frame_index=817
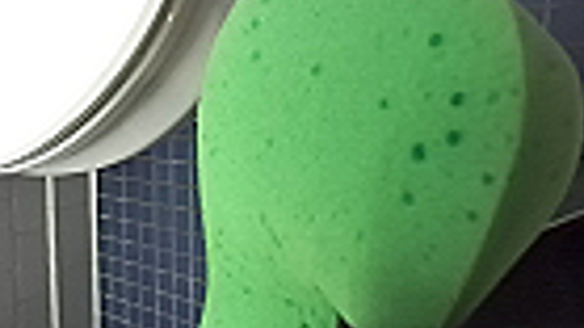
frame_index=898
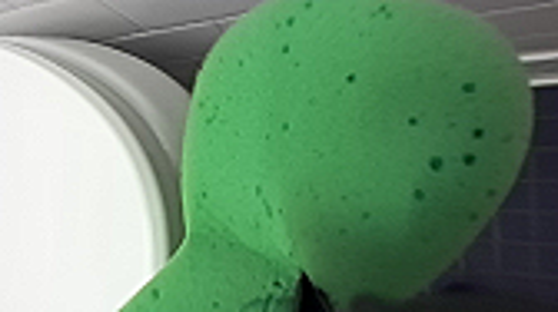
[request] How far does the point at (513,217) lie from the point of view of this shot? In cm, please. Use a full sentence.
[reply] Relative to the camera, the point at (513,217) sits at a depth of 47.9cm.
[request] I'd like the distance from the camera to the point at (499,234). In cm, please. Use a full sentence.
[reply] The depth of the point at (499,234) is 48.7cm.
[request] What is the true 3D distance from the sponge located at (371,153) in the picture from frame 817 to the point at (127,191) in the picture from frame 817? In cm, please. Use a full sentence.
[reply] In the real scene, the sponge located at (371,153) in the picture from frame 817 and the point at (127,191) in the picture from frame 817 are separated by 87.1cm, point to point.
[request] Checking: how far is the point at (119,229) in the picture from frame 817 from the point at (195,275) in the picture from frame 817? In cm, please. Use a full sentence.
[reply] Going straight from the point at (119,229) in the picture from frame 817 to the point at (195,275) in the picture from frame 817 covers 23.3cm.
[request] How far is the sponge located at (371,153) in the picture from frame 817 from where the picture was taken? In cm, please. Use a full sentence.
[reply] From the lens, the sponge located at (371,153) in the picture from frame 817 is about 8.3cm away.
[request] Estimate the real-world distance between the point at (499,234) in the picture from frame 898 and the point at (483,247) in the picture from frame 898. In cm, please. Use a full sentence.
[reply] The point at (499,234) in the picture from frame 898 and the point at (483,247) in the picture from frame 898 sit about 3.5cm from each other.
